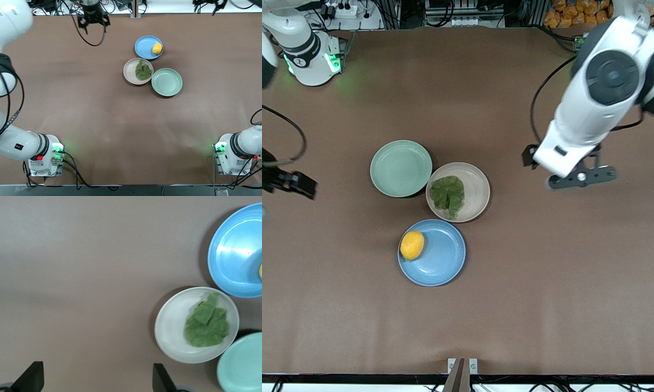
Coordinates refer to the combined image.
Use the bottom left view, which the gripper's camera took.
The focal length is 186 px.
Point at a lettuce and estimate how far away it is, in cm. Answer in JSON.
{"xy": [207, 326], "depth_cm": 44.7}
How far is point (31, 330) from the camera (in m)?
0.496
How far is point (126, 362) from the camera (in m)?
0.505
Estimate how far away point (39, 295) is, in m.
0.469
